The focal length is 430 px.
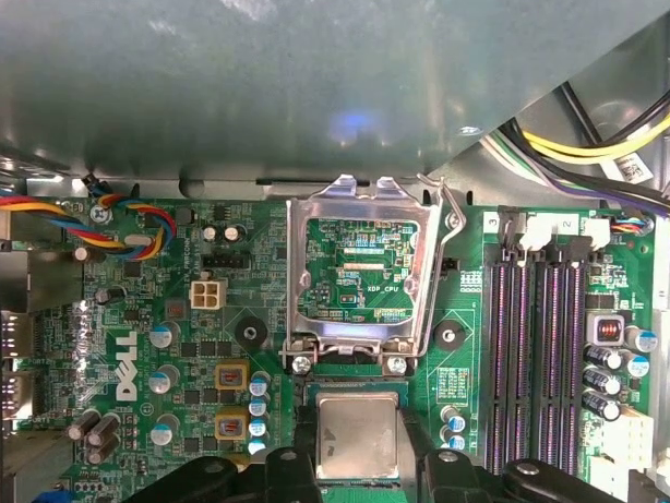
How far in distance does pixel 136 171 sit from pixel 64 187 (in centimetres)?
3.6

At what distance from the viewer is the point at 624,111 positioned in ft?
0.579

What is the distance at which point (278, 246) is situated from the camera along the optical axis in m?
0.161

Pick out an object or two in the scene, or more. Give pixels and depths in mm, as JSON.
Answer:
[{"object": "cpu", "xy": [359, 433], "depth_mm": 155}, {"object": "raised load plate", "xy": [357, 272], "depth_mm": 162}, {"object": "motherboard", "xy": [177, 354], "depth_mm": 159}]

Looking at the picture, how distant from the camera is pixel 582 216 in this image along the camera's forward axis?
16.5 cm

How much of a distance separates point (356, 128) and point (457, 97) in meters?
0.026

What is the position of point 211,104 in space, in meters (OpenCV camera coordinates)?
(-0.023, -0.027, 0.079)

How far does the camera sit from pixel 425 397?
0.164 meters

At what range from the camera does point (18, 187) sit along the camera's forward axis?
0.160 m

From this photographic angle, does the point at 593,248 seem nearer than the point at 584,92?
Yes

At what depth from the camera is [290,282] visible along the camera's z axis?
0.465ft

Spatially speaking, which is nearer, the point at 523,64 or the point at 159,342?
the point at 523,64

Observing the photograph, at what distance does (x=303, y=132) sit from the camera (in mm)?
98

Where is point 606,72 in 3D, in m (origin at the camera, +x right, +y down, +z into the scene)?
(0.110, -0.073, 0.176)

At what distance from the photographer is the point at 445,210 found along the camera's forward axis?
13.7 cm

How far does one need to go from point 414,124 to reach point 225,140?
0.150 ft

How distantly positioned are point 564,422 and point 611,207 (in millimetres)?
86

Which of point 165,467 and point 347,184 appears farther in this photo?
point 165,467
